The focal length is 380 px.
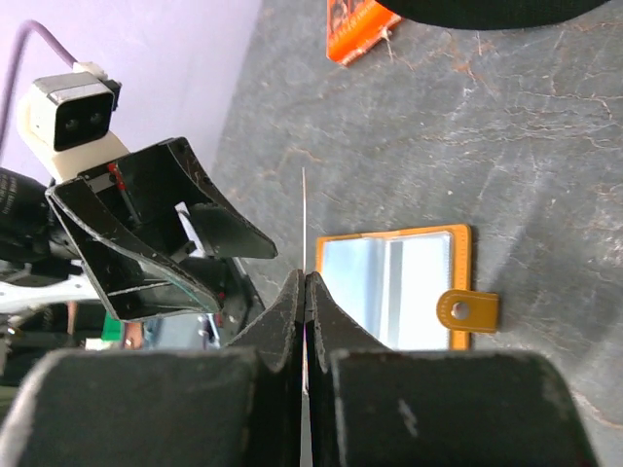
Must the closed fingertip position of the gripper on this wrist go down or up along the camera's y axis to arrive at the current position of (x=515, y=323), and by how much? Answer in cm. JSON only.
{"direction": "down", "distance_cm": 3.1}

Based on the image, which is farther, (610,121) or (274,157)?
(274,157)

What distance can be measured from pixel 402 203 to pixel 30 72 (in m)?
0.637

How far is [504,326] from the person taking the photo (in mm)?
210

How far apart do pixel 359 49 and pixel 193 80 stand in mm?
451

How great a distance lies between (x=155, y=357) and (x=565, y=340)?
0.683 ft

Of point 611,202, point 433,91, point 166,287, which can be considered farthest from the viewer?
point 433,91

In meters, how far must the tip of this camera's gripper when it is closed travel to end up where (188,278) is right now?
0.115

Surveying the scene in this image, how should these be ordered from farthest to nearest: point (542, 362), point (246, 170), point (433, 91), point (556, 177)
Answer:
point (246, 170), point (433, 91), point (556, 177), point (542, 362)

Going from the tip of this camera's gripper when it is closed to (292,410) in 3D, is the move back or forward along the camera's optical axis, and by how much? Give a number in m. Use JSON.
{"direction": "back", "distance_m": 0.095}

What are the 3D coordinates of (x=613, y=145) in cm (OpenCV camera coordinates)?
(14.4, -4.2, 17.9)

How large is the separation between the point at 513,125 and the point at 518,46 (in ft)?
0.164

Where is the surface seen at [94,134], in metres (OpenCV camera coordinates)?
(-0.150, -0.070, 0.263)

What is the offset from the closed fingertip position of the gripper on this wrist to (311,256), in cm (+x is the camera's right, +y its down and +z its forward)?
(0.3, 0.4, 23.4)

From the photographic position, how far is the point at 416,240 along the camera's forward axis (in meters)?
0.262

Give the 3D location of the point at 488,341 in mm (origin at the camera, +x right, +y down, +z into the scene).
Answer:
(102, 61, 216)

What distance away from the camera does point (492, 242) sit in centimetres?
22.3

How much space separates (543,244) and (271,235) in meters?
0.316

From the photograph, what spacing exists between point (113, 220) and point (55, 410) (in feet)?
0.758

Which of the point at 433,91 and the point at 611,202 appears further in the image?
the point at 433,91

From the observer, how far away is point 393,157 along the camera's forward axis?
0.996ft

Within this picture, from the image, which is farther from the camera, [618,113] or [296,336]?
[618,113]

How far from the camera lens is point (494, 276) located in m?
0.219

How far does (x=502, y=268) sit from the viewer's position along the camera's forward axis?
0.216 m

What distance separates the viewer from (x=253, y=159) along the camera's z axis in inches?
21.42

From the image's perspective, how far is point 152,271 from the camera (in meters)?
0.242

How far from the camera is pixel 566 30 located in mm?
205
